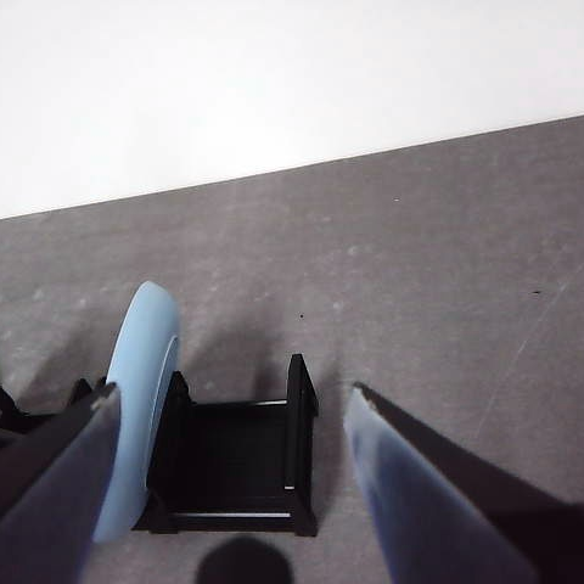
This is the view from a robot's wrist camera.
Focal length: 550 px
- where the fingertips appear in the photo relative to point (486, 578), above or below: above
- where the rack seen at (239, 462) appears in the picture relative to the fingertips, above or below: below
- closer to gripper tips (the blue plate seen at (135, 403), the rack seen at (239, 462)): the blue plate
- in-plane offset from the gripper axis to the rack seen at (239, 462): right 0.3 cm, then down 24.3 cm
